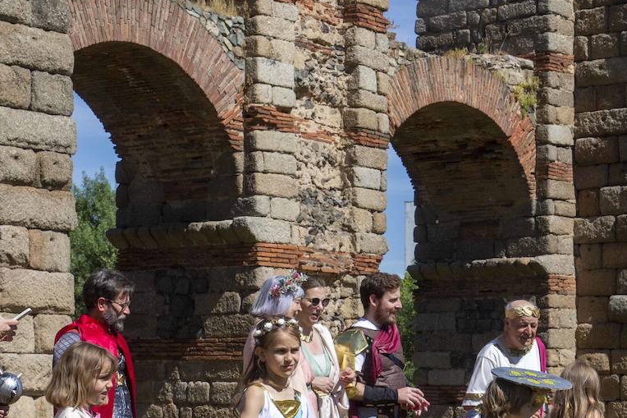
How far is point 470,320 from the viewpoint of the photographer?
59.2 ft

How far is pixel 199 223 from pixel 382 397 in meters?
6.02

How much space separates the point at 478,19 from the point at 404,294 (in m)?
22.7

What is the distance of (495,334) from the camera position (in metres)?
17.9

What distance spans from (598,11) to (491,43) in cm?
139

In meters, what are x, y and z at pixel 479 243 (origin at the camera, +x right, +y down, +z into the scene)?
(2.11, 0.44, 17.97)

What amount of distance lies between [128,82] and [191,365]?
9.40 feet

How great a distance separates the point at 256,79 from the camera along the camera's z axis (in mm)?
13549

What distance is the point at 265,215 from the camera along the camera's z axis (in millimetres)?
13444

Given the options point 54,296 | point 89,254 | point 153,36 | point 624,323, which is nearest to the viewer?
point 54,296

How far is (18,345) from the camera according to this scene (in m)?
9.61

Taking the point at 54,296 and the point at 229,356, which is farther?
the point at 229,356

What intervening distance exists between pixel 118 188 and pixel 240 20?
7.72 ft

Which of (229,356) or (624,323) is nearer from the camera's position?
(229,356)

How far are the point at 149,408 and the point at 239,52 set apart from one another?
3720 millimetres

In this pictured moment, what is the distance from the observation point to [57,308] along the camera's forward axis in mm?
9745

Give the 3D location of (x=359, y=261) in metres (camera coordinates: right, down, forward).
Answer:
(0.47, 0.54, 14.49)

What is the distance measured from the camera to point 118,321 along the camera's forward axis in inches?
261

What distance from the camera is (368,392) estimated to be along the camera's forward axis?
788 centimetres

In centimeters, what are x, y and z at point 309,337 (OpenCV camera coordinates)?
(-2, 69, 749)

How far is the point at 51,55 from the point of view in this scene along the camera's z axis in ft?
32.4

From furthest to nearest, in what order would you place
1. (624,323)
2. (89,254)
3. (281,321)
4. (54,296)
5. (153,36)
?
(89,254) > (624,323) > (153,36) > (54,296) > (281,321)

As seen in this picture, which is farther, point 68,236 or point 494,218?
point 494,218
